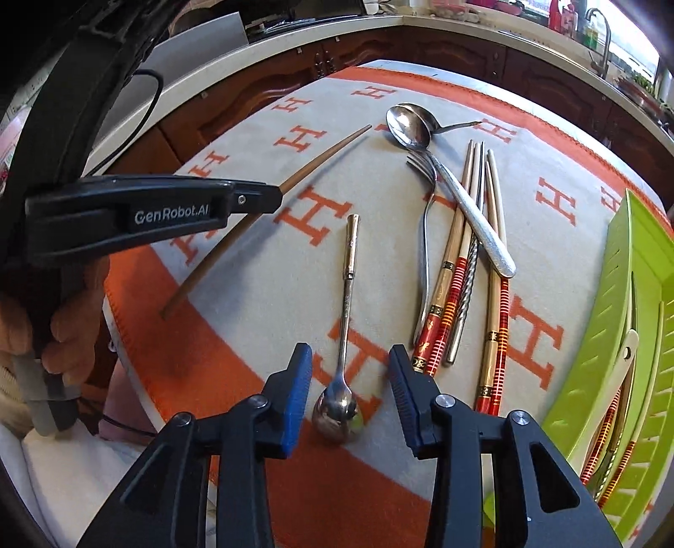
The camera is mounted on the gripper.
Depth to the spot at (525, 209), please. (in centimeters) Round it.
17 centimetres
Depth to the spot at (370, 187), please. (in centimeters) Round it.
19 centimetres
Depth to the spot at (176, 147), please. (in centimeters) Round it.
32 centimetres
